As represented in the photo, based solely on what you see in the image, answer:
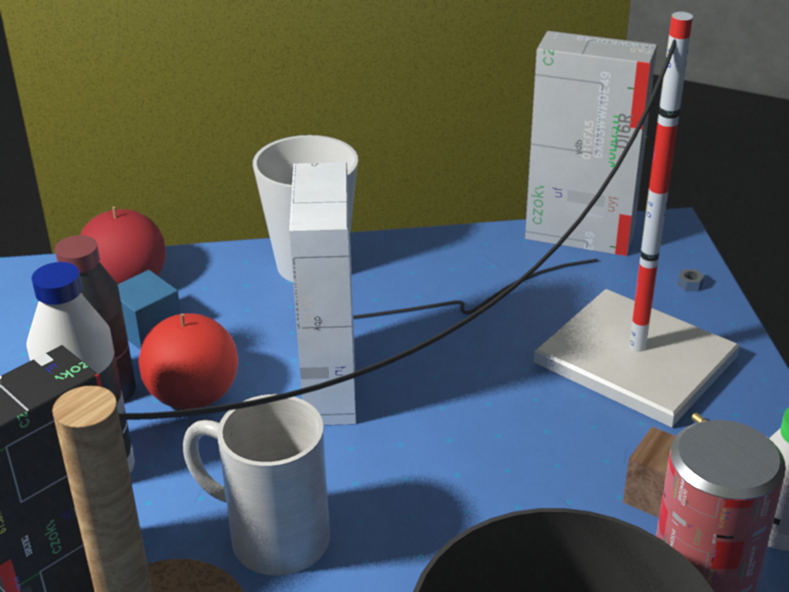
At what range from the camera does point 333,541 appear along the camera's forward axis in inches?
32.16

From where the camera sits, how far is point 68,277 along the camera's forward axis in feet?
2.549

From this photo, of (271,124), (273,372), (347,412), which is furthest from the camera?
(271,124)

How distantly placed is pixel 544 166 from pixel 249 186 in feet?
1.525

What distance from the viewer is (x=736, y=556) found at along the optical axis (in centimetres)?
71.0

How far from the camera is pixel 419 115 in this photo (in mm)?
1388

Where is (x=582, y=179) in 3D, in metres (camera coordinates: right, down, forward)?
(0.165, -0.102, 1.059)

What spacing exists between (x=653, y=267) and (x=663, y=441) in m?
0.143

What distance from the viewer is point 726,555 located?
0.709 metres

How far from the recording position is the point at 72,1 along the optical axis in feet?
4.144

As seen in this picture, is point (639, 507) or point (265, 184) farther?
point (265, 184)

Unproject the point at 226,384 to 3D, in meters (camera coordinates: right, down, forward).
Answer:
(-0.126, 0.066, 0.908)

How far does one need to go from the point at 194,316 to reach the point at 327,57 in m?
0.510

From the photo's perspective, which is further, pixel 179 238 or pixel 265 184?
pixel 179 238

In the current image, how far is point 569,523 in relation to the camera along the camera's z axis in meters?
0.711

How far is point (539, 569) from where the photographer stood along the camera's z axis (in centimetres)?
73.4

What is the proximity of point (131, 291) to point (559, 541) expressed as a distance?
1.426 feet
